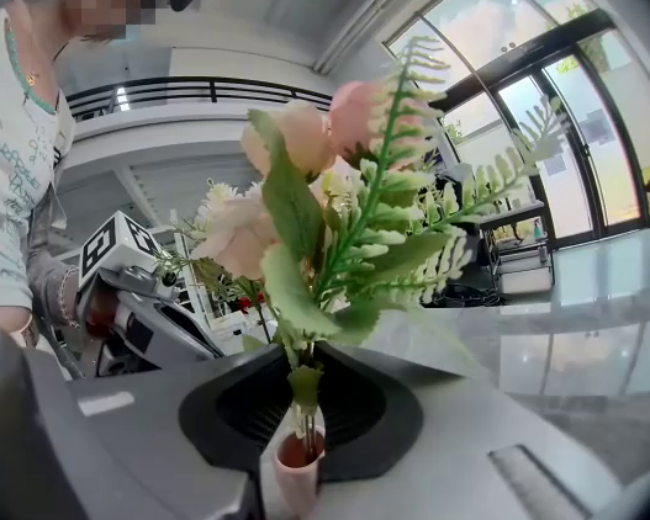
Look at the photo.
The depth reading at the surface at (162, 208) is 258 centimeters.
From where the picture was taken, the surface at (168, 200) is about 246 centimeters away.
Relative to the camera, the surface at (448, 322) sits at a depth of 37 centimeters.
